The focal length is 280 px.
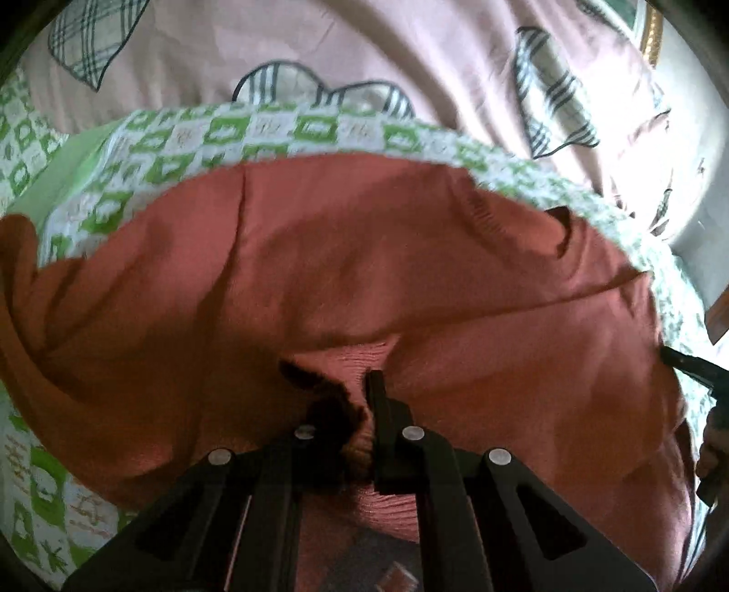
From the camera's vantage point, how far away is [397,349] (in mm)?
137

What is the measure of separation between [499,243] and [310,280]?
14.5 cm

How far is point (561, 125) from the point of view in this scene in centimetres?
26.9

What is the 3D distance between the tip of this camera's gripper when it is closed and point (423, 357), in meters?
0.04

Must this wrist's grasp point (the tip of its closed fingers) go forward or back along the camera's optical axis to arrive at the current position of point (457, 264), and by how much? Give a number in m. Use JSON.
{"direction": "forward", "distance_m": 0.044}

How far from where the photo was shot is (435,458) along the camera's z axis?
67 millimetres

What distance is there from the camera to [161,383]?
103 mm

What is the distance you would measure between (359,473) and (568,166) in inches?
19.88

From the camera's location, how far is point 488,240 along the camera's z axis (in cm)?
19.2

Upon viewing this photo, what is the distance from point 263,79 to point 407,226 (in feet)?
0.77

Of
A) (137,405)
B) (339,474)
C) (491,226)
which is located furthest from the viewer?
(491,226)

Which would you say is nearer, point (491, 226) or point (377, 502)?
point (377, 502)

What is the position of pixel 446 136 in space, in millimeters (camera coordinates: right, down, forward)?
(98, -190, 264)

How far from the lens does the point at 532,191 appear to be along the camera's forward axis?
0.893ft

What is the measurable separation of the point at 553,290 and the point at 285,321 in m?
0.21

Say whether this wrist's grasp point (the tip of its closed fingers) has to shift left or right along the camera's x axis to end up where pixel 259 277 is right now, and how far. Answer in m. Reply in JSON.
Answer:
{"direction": "left", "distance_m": 0.051}

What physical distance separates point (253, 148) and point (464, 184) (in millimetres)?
180

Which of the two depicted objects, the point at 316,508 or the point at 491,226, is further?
the point at 491,226

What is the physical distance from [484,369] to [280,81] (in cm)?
32.4

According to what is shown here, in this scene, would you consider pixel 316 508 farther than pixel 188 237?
No

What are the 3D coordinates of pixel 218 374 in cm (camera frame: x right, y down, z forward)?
(-6.3, 3.1, 11.3)

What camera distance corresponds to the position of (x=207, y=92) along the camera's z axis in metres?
0.21

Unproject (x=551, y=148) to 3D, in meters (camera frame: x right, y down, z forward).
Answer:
(0.292, -0.237, 0.301)

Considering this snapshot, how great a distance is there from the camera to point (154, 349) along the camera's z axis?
108 millimetres

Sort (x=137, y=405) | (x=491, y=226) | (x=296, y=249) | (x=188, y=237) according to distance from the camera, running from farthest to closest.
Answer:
(x=491, y=226) → (x=296, y=249) → (x=188, y=237) → (x=137, y=405)

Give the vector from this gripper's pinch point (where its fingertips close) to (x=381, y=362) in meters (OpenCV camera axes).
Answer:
(0.011, -0.008, 0.000)

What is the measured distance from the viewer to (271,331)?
0.421 ft
